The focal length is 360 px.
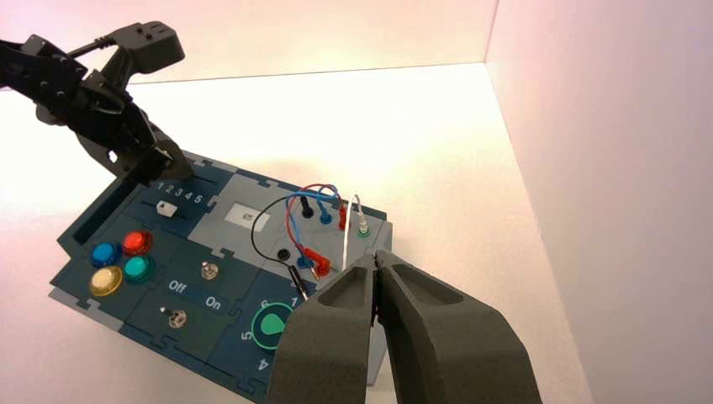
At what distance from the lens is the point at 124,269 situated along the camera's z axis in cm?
37.7

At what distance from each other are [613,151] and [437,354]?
338 mm

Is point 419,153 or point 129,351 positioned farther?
point 419,153

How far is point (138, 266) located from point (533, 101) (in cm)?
52.0

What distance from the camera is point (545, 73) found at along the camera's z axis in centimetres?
44.2

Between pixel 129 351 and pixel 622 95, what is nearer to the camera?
pixel 622 95

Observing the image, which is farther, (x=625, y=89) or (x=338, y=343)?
(x=625, y=89)

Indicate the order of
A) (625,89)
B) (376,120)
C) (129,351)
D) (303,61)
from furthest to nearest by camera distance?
(303,61) > (376,120) > (129,351) > (625,89)

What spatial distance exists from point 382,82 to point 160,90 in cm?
43.6

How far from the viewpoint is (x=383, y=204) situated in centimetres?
51.6

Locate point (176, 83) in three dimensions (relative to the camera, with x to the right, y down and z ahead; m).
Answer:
(-0.356, -0.232, 0.709)

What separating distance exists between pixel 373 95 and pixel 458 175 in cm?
22.7

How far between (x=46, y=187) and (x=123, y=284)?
0.34 meters

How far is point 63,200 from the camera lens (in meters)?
0.56

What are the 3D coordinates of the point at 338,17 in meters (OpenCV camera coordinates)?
(-0.029, -0.316, 0.615)

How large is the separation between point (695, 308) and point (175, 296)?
1.427 feet

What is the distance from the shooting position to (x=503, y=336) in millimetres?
74

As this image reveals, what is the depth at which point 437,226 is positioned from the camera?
0.49 m

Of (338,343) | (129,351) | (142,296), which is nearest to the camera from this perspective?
(338,343)

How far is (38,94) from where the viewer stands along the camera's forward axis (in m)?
0.28

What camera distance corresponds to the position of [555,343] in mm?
396

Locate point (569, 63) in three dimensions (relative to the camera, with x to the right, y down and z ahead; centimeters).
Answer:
(23.2, -14.8, 38.4)

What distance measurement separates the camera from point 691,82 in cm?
23.9
